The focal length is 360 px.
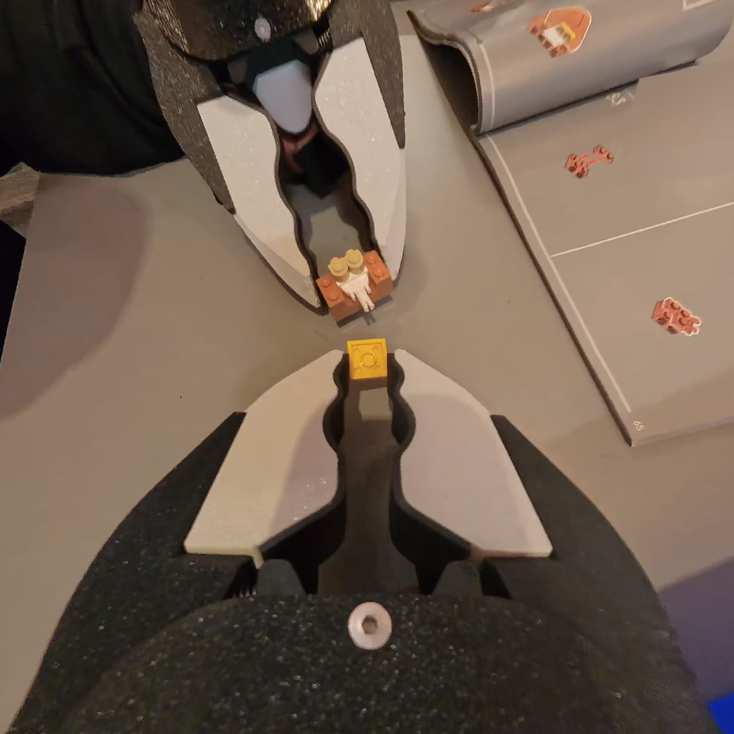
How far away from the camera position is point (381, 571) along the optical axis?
0.142 metres

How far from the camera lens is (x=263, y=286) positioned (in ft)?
0.685

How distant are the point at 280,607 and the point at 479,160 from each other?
0.788ft

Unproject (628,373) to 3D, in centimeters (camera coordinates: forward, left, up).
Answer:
(15.1, -11.1, -0.3)

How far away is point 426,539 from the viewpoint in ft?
0.222

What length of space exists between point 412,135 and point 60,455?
0.277 metres

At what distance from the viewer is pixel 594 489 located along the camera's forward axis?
139 mm

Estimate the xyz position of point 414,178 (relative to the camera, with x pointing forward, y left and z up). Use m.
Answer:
(0.218, -0.029, 0.112)

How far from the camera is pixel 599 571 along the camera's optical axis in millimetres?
59

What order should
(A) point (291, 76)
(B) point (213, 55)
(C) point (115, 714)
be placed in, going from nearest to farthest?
1. (C) point (115, 714)
2. (B) point (213, 55)
3. (A) point (291, 76)

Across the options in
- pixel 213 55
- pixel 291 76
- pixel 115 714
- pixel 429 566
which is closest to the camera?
pixel 115 714

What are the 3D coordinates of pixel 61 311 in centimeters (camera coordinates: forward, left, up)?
(23.1, 19.5, 3.5)

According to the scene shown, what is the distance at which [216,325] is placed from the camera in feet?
0.671

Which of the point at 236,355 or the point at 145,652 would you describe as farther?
the point at 236,355

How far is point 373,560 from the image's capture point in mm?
144

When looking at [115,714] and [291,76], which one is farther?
[291,76]

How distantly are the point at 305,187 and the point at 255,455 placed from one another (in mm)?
202

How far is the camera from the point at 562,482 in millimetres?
75

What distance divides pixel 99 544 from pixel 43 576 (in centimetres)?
3.0

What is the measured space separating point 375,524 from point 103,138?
0.309m

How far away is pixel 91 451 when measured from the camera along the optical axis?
0.616 feet

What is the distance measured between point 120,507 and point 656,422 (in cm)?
24.4
